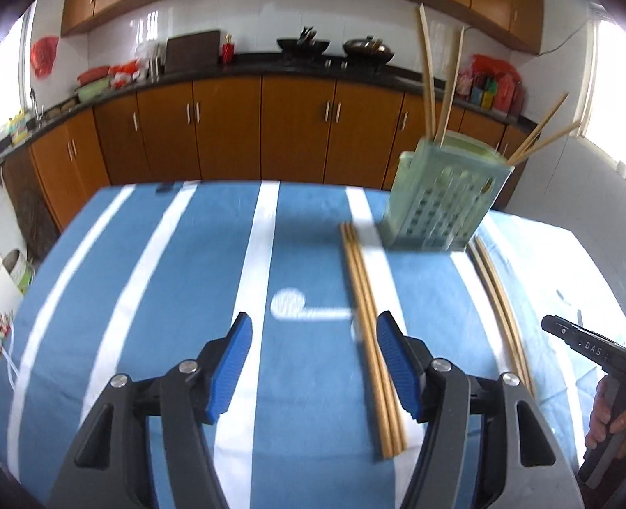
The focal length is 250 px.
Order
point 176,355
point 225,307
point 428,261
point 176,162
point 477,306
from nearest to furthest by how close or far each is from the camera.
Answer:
point 176,355 < point 225,307 < point 477,306 < point 428,261 < point 176,162

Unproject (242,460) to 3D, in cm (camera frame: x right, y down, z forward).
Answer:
(-4.9, 14.2, 12.7)

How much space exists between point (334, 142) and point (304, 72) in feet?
1.41

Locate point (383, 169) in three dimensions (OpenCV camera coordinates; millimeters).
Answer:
(423, -513, 1419)

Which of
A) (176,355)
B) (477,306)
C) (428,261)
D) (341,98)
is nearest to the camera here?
(176,355)

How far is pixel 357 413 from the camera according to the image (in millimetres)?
161

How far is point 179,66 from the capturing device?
121.2cm

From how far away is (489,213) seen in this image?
407 mm

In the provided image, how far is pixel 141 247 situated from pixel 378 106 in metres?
1.30

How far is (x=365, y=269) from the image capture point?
266 millimetres

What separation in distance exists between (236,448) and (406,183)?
285 mm

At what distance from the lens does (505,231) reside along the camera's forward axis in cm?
37.2

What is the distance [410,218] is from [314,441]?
0.23 m

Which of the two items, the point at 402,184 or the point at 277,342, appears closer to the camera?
the point at 277,342

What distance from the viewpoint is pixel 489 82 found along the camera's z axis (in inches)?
47.84

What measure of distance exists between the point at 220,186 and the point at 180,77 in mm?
1149

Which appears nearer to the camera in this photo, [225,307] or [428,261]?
[225,307]

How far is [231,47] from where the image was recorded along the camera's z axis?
3.914 ft

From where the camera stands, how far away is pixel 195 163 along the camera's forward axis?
4.314 ft

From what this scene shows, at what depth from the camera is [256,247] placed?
27.7 centimetres

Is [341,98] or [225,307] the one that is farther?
[341,98]

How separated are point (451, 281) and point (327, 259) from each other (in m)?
0.15

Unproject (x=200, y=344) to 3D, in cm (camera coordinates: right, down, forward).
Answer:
(-9.5, 7.6, 18.8)
